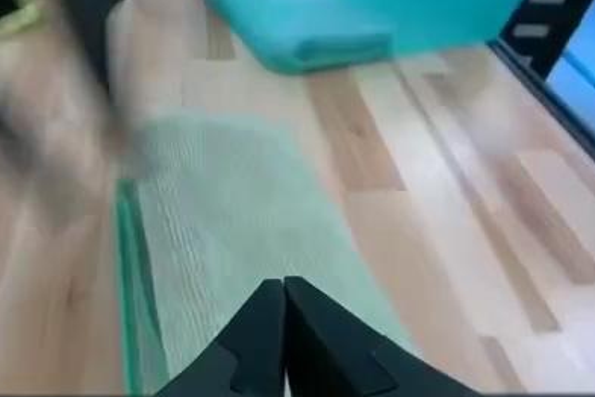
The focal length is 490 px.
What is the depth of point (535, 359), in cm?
21.9
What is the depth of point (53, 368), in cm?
20.1
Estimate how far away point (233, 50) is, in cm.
40.2
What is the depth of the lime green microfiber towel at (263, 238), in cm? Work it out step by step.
Actual size ≈ 12.2 cm
Opposite edges: (119, 262), (345, 226)
Size in pixels = √((345 − 119)² + (262 − 226)²) = 229 px
Distance = focal length × actual size / size in pixels = 490 × 12.2 / 229 = 26.1 cm
